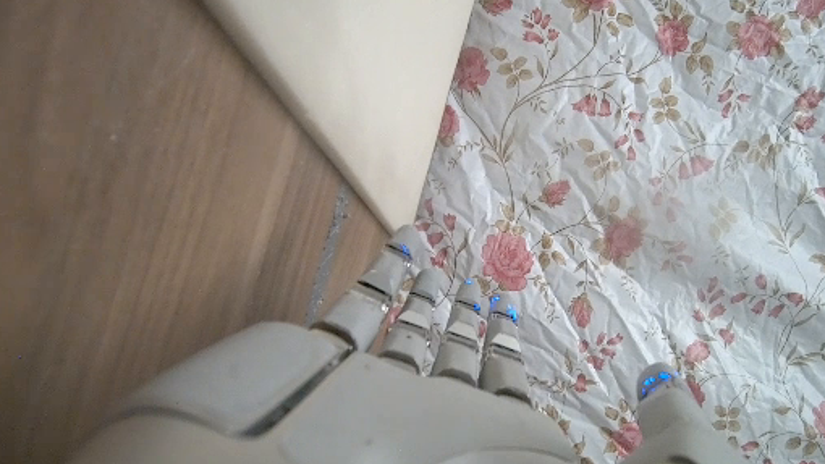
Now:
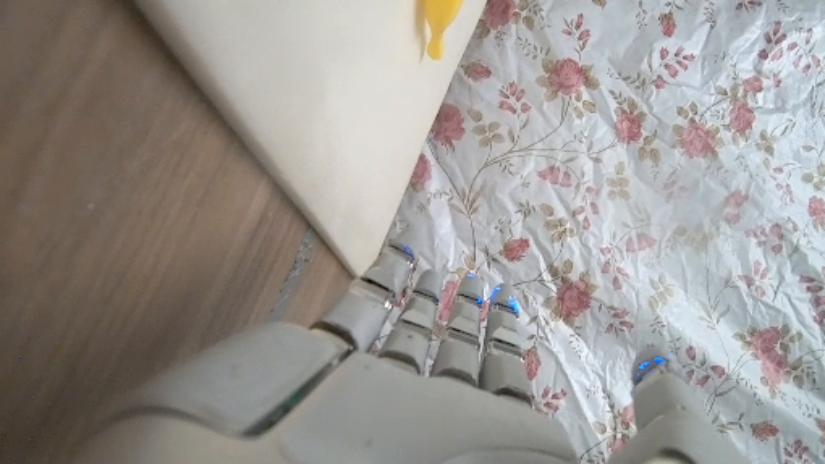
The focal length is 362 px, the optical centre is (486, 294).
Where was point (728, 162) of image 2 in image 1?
[798, 56]
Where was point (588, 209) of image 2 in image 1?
[632, 137]
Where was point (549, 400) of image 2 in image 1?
[604, 346]
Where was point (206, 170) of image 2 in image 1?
[227, 105]
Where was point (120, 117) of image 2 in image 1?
[123, 31]
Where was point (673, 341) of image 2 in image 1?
[740, 271]
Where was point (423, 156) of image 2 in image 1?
[448, 107]
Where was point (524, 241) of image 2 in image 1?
[565, 183]
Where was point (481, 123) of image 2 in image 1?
[506, 61]
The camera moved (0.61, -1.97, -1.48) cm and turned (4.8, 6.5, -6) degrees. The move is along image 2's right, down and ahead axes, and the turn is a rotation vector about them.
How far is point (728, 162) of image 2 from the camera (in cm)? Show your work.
In image 1: (798, 56)
Lens distortion: small, but non-square pixels can throw off triangulation
Depth by eye ≈ 60.9 cm
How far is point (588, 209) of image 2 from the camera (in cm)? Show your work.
In image 1: (632, 137)
Lens distortion: small, but non-square pixels can throw off triangulation
Depth by eye ≈ 58.0 cm
